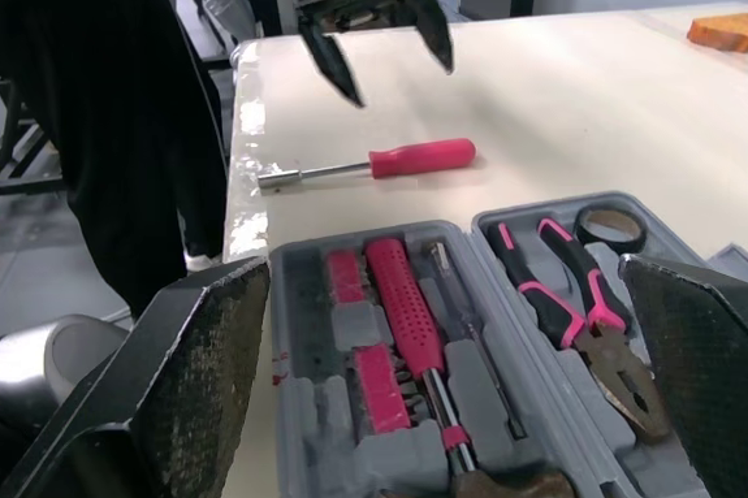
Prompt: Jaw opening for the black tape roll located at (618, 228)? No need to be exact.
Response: Approx. 4cm

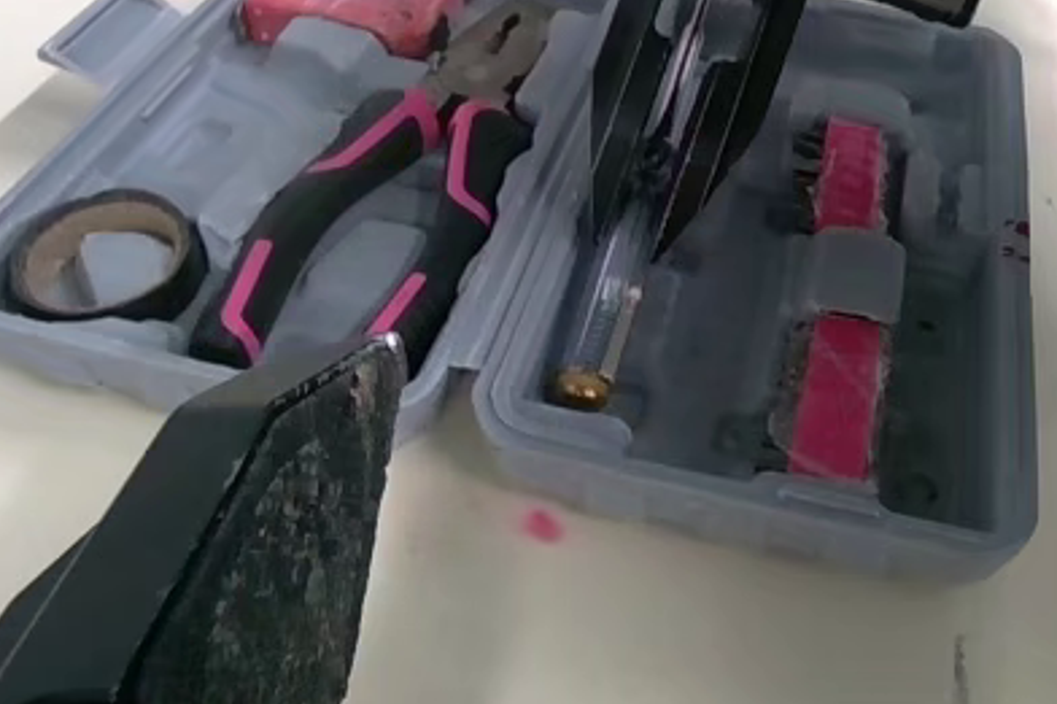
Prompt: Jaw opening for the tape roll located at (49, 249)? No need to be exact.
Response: Approx. 4cm

